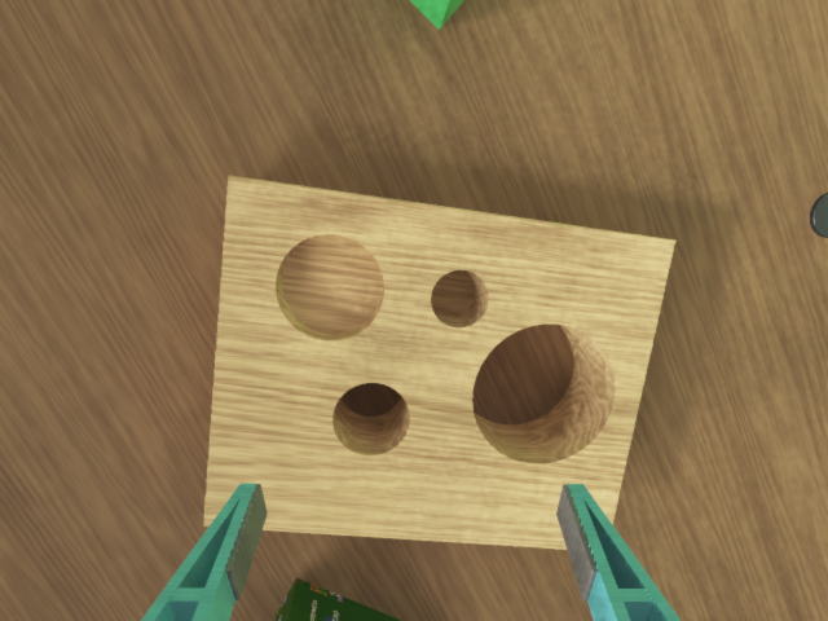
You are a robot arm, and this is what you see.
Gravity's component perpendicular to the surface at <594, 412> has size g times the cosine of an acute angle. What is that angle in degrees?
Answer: 90
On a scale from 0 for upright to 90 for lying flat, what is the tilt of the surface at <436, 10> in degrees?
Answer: 0
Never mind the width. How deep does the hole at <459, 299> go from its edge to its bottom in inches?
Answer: 0.7
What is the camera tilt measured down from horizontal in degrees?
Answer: 79
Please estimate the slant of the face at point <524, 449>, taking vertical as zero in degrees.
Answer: 0
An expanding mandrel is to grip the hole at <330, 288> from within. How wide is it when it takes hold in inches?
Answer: 1.3
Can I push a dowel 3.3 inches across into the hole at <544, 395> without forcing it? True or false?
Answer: false
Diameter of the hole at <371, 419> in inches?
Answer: 1.0
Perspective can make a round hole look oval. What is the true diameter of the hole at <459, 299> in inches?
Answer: 0.7
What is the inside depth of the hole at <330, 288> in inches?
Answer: 0.4
